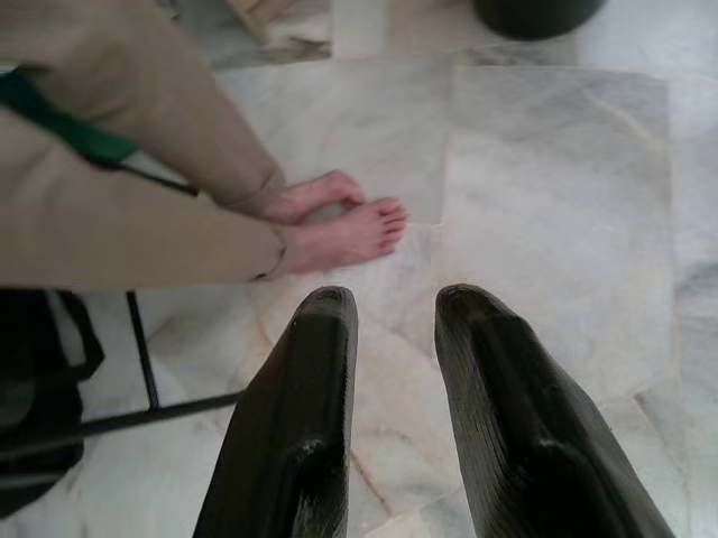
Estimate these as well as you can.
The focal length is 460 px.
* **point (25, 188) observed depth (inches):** 12
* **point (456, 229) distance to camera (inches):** 29
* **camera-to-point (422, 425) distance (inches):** 27
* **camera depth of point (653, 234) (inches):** 26
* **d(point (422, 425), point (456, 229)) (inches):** 12
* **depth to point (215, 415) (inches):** 32
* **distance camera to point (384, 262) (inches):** 30
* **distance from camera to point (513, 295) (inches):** 27
